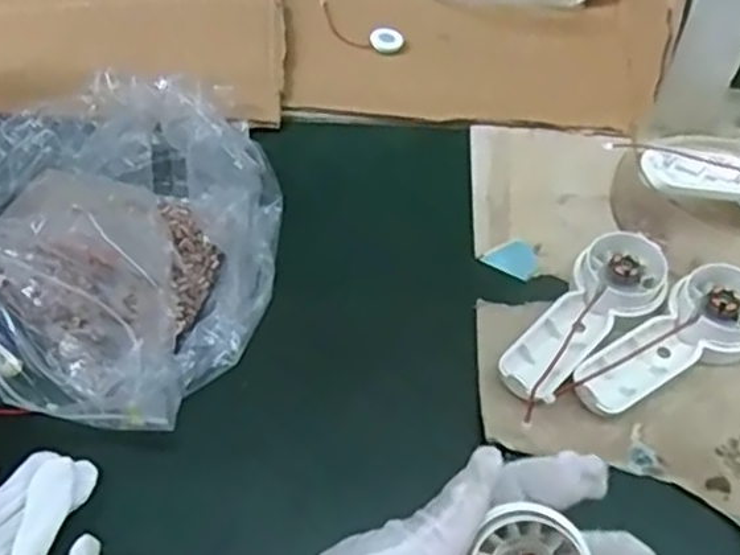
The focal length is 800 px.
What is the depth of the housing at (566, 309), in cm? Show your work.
Endpoints: (504, 385), (656, 244)
Physical size ≈ 10.8 cm
Apparent size = √((656 - 504)² + (385 - 244)²) = 207 px
Depth = focal length × physical size / apparent size = 800 × 10.8 / 207 = 41.7 cm
